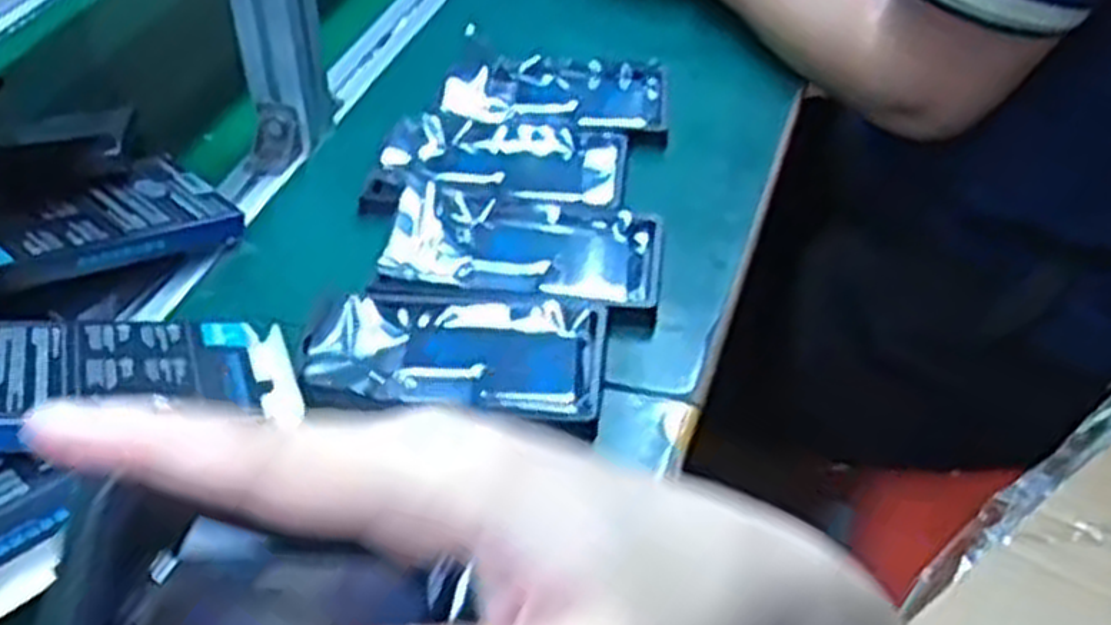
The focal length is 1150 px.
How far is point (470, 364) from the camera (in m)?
0.595
